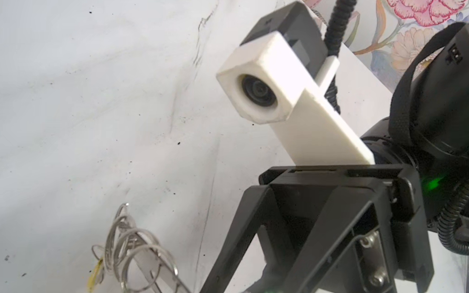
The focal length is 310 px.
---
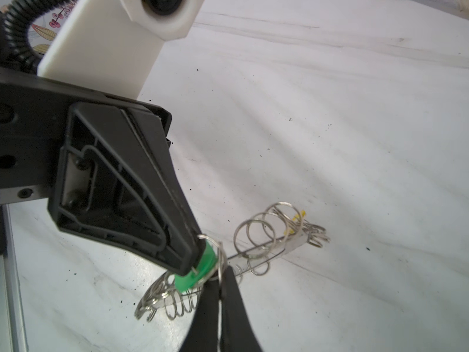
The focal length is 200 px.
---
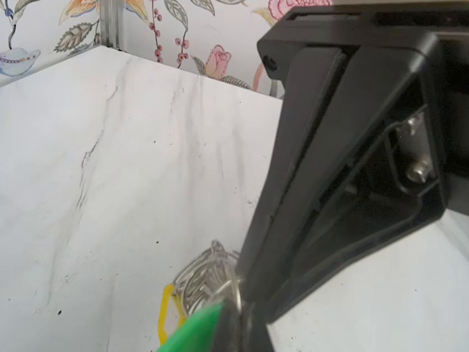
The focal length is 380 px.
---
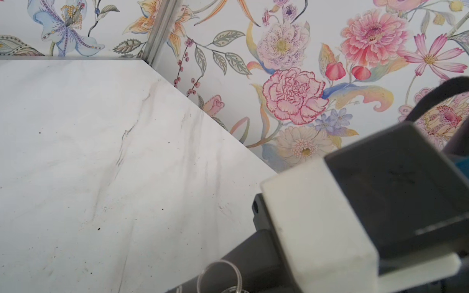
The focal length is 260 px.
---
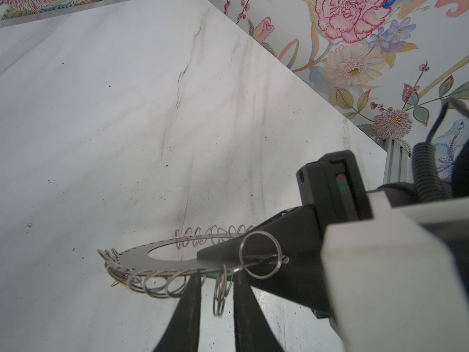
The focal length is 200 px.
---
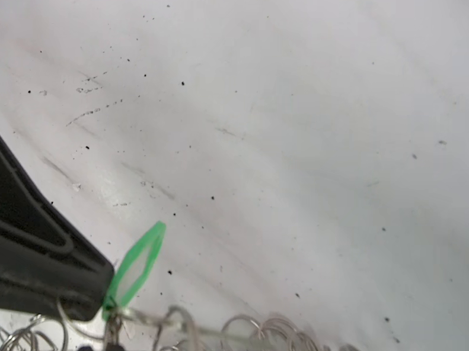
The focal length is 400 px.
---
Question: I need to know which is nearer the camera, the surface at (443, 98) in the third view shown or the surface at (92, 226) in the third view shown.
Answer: surface at (443, 98) in the third view shown

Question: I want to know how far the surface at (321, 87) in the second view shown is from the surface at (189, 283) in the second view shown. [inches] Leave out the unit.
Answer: 11.9

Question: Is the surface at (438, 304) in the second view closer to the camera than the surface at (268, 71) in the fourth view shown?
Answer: Yes

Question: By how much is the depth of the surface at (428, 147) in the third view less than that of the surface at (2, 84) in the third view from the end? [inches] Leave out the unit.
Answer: 9.1

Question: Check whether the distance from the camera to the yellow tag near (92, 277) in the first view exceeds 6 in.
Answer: Yes

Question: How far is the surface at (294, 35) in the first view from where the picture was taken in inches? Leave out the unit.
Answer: 5.2

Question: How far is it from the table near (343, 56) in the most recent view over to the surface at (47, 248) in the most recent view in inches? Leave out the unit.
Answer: 8.8

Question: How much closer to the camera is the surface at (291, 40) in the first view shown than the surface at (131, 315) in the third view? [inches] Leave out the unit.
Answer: 7.5

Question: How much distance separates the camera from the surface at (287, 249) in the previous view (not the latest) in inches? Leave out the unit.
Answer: 4.4

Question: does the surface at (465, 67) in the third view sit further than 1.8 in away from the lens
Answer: Yes

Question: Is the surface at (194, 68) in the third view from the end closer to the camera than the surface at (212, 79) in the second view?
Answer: No

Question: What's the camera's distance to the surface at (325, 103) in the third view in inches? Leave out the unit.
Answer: 4.6

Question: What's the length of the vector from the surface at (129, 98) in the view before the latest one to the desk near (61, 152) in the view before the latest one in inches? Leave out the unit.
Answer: 5.1

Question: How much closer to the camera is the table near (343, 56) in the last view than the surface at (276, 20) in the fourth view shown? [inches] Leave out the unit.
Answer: 15.9

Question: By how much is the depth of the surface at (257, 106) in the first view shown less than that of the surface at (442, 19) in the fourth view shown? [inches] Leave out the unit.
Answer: 17.1

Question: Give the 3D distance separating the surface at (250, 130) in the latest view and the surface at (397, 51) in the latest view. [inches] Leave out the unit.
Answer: 3.5

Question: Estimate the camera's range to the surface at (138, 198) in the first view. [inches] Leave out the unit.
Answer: 10.2

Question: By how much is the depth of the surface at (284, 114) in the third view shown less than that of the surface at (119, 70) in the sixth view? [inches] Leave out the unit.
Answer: 6.6

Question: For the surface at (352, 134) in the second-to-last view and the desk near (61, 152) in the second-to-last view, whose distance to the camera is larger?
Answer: surface at (352, 134) in the second-to-last view

